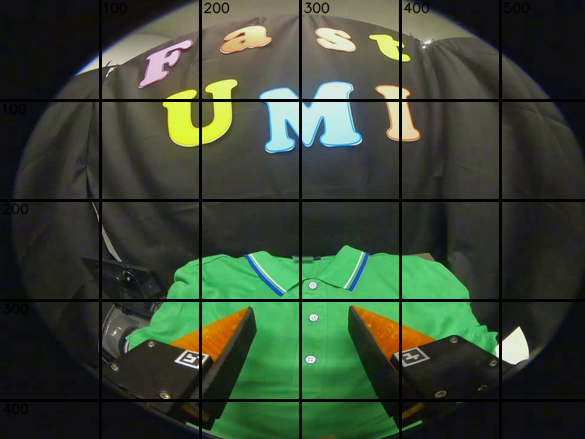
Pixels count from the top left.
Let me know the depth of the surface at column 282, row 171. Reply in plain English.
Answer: Depth: 28.1 inches.
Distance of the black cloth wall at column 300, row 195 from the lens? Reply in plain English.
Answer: Around 29.3 inches.
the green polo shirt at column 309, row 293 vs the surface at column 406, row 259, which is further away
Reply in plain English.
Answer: That's the surface at column 406, row 259.
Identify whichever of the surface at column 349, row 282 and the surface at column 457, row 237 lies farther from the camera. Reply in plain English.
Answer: The farther one is the surface at column 457, row 237.
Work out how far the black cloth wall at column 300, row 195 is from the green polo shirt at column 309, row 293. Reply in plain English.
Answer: Just about 22.8 inches.
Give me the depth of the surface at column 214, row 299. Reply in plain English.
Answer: Somewhere near 7.9 inches.
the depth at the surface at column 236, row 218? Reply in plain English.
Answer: It's roughly 30.3 inches from the lens.
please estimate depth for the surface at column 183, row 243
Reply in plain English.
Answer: Around 30.6 inches.
